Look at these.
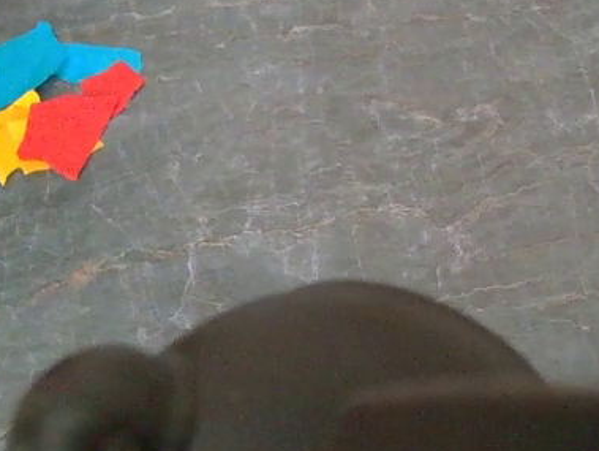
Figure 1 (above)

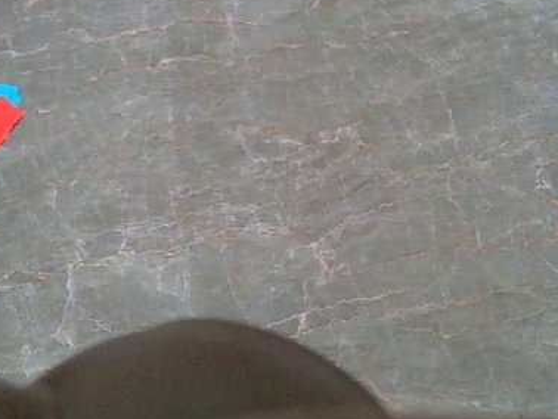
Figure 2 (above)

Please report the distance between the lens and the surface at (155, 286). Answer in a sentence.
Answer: The z-distance from the camera to the surface at (155, 286) is 32.8 cm.
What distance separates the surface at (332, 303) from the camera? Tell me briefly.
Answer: The depth at the surface at (332, 303) is 32.4 cm.
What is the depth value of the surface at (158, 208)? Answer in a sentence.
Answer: From where the picture was taken, the surface at (158, 208) is about 35.5 cm away.
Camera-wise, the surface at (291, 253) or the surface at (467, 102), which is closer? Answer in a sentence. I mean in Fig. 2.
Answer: Weighing the surface at (291, 253) against the surface at (467, 102) for camera distance, the nearer is the surface at (291, 253).
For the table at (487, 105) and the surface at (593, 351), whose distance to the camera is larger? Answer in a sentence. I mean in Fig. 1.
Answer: Seen from the camera, of the table at (487, 105) and the surface at (593, 351) the further one is the table at (487, 105).
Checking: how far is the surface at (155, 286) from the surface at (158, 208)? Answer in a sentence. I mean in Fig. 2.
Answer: The distance separating the surface at (155, 286) and the surface at (158, 208) is roughly 5.2 cm.
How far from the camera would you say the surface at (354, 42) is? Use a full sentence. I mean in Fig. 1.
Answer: The distance between the camera and the surface at (354, 42) comes out to 41.0 cm.
